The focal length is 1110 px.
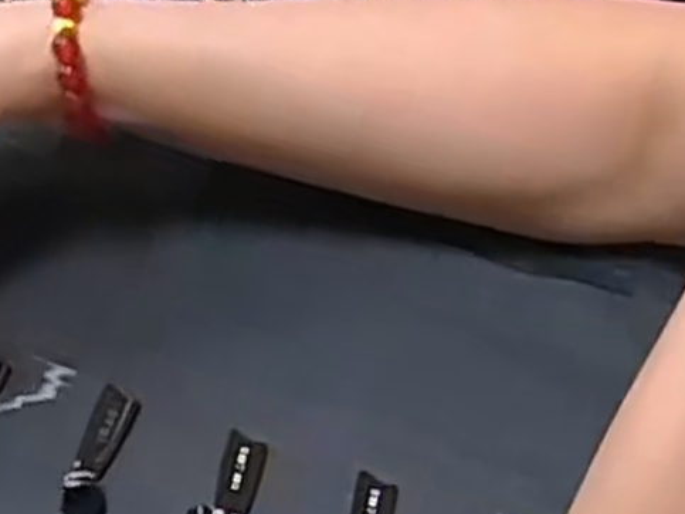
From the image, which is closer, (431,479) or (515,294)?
(431,479)

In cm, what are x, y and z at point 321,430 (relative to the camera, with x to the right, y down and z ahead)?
(-0.6, 5.3, 34.3)

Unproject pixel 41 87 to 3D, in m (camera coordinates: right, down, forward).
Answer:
(-0.086, -0.049, 0.330)

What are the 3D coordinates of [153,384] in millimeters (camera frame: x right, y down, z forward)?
(-57, 39, 351)

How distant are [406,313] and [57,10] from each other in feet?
0.46

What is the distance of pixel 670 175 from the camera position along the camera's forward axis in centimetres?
33.8

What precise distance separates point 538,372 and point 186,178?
13.7 centimetres

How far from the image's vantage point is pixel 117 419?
347 millimetres

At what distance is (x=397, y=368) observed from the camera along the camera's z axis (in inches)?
13.92

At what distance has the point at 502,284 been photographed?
370mm

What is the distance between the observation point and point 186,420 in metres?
0.34

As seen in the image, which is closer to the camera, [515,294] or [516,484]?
[516,484]

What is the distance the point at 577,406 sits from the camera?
13.37 inches

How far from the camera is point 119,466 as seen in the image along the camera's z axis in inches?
13.38

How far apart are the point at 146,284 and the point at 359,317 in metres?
0.07

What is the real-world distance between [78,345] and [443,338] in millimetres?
115

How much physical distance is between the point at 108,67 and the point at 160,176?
5.9 cm

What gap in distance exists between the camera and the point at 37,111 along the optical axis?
0.34 metres

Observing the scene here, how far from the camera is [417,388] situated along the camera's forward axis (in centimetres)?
34.9

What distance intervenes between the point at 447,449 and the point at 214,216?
115 millimetres
